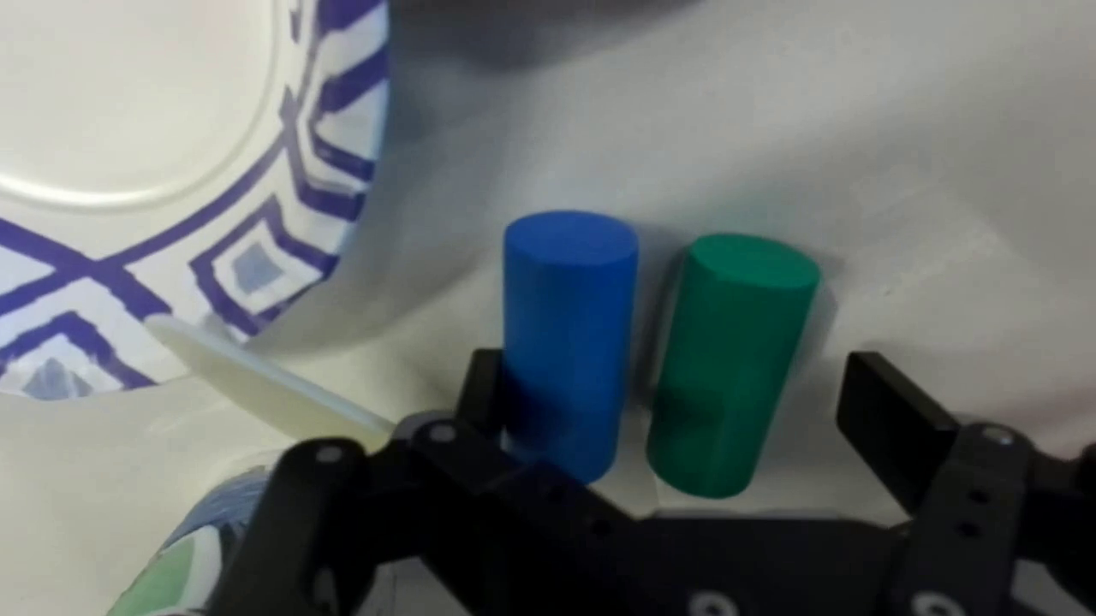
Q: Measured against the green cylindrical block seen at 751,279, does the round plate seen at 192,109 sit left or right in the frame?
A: left
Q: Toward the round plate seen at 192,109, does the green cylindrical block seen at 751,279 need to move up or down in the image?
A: up
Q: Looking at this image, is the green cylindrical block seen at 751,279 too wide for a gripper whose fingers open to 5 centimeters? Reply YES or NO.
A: NO
